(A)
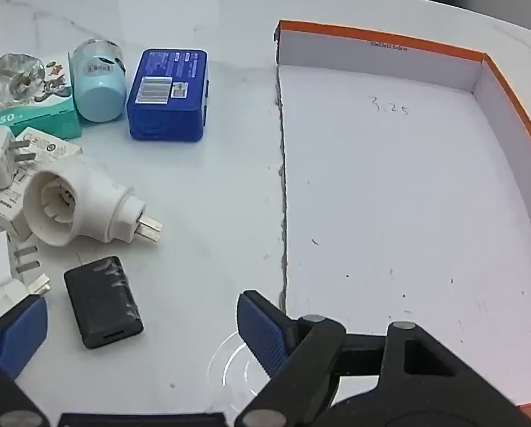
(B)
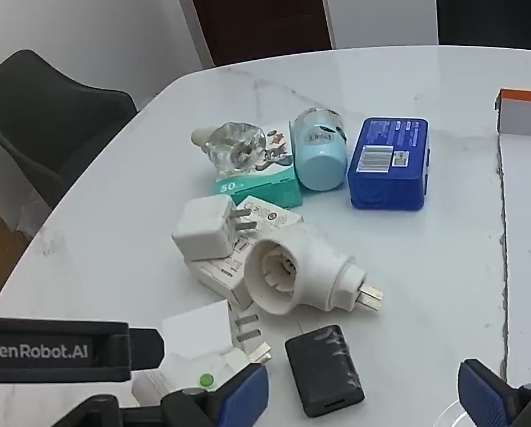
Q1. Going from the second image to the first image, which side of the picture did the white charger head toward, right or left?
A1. Left.

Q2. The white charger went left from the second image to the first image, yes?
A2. Yes.

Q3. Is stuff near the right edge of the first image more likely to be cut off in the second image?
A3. Yes.

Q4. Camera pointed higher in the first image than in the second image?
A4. No.

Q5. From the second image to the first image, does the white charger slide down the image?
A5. No.

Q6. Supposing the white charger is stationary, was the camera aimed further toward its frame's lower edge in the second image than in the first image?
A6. No.

